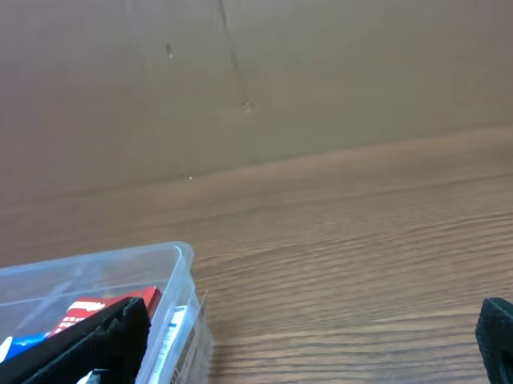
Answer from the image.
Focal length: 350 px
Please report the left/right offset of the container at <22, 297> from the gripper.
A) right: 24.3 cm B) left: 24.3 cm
B
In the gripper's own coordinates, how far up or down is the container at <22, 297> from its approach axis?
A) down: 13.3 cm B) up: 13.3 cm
A
